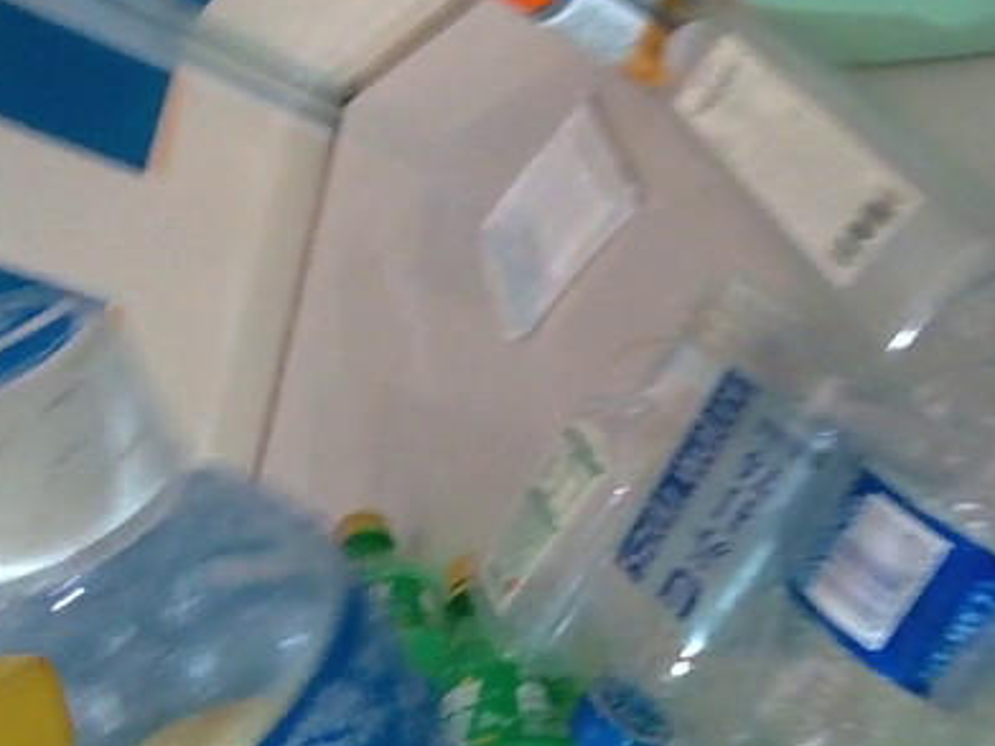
[request] The white cap near 6,439 vs. the blue-capped bottle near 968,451: which is closer to the gripper fingertips?
[reply] white cap
[request] The white label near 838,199 doesn't move, so does the white cap near 6,439 have to travel farther from the camera or closer to the camera to get to it?
[reply] farther
[request] Which way, up or down in the image, would the white label have to slide to end up at the blue-capped bottle?
[reply] down
[request] Does steering the gripper right carry it toward the white label?
[reply] yep
